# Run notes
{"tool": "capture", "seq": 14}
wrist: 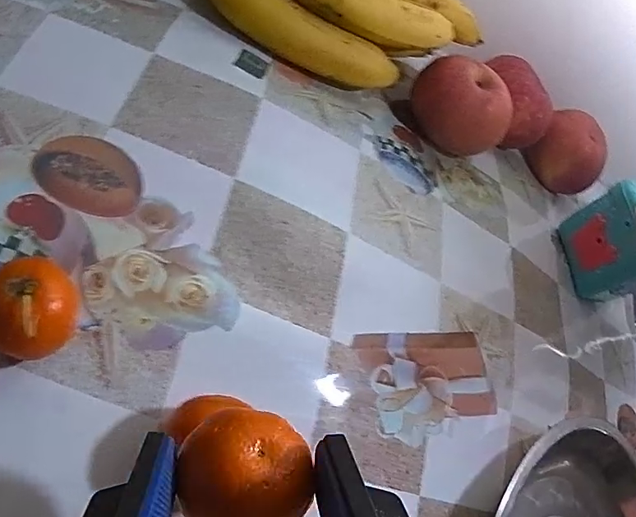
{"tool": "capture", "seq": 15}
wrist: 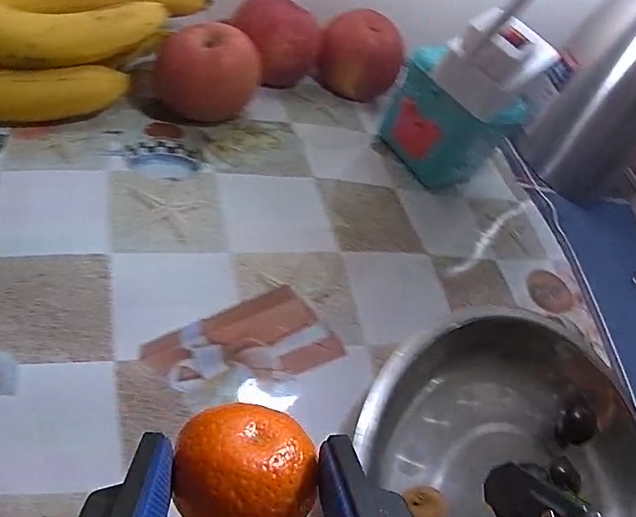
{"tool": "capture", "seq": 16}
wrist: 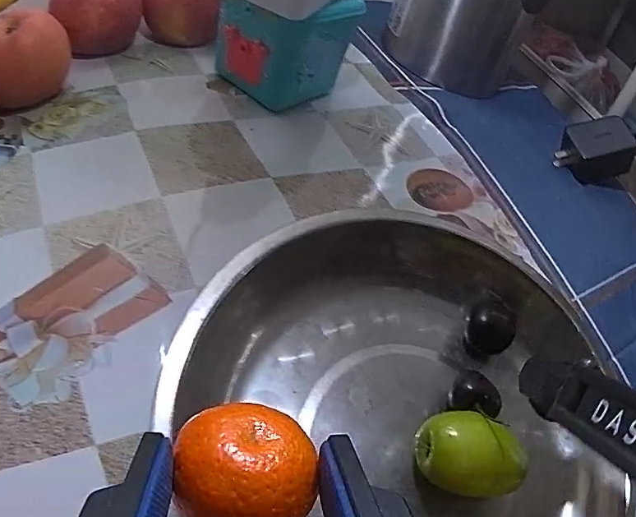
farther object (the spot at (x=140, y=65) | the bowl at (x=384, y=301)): the spot at (x=140, y=65)
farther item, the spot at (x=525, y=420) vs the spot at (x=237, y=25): the spot at (x=237, y=25)
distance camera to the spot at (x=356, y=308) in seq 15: 28.6 cm
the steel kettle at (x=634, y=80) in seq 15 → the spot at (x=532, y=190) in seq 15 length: 15.3 cm
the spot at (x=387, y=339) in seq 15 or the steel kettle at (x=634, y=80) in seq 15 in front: the spot at (x=387, y=339) in seq 15
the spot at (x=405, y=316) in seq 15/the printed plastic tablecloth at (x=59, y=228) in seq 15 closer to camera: the printed plastic tablecloth at (x=59, y=228) in seq 15
